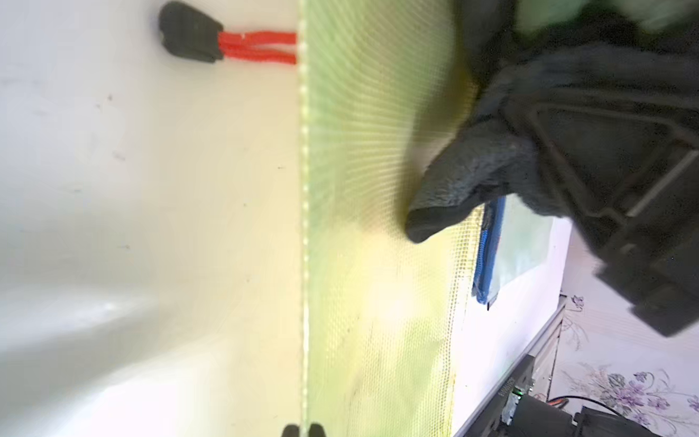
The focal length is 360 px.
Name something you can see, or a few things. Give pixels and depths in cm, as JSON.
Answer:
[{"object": "cloth", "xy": [479, 181], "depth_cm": 18.0}]

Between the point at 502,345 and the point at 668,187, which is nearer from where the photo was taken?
the point at 668,187

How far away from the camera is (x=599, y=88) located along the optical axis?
159mm

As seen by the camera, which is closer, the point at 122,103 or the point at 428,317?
the point at 122,103

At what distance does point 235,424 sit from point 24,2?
5.27 inches

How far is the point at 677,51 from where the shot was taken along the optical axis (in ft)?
0.49

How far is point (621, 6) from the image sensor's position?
152 mm

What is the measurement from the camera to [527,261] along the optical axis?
421mm

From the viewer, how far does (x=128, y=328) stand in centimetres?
9.3

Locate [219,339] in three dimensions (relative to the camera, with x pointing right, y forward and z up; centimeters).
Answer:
(-4.6, 11.8, -4.0)

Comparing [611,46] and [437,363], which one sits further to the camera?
[437,363]

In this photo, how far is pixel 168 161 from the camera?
0.10 meters

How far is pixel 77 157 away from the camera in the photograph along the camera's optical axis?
0.08 meters

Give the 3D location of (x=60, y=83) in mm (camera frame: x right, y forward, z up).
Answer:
(-66, 75, 29)

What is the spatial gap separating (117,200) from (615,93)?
182mm

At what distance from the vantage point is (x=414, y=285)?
0.667 feet

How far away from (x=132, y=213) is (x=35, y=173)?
23 mm

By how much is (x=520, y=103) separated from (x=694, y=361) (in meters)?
0.67
